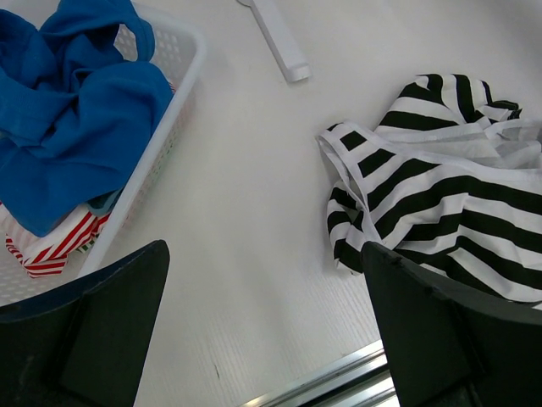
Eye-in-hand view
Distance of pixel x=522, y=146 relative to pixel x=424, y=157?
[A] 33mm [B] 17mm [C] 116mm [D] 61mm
[C]
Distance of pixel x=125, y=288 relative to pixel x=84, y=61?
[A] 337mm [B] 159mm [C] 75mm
[A]
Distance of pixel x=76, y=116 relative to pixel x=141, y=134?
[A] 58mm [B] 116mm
[A]
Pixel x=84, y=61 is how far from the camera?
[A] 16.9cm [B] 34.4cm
[B]
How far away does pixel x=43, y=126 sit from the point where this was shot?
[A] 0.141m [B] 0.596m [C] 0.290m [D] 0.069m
[C]
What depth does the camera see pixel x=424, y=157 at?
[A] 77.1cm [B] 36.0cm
[B]
